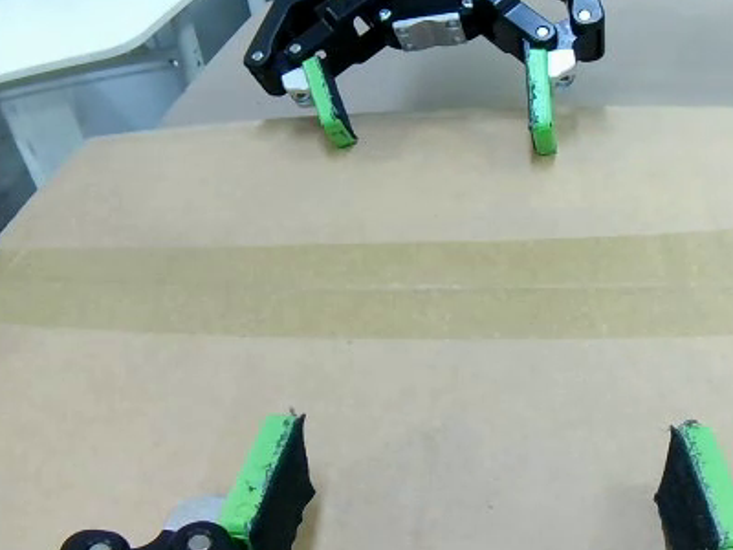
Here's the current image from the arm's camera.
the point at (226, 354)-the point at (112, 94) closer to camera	point at (226, 354)
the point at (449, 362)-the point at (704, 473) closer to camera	point at (704, 473)
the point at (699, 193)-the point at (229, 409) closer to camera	point at (229, 409)
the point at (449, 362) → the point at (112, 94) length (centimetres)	169.9
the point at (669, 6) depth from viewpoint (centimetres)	62.3
